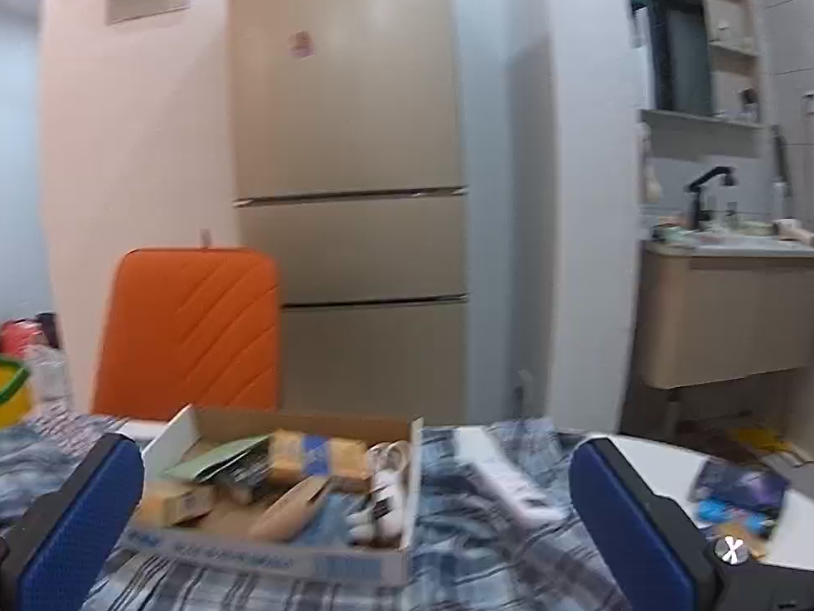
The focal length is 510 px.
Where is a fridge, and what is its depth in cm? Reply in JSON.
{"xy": [351, 192], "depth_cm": 112.5}
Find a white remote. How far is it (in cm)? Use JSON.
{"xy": [508, 484], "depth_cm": 39.3}
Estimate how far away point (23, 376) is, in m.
0.496
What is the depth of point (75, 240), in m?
1.710
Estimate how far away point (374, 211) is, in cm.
113.2
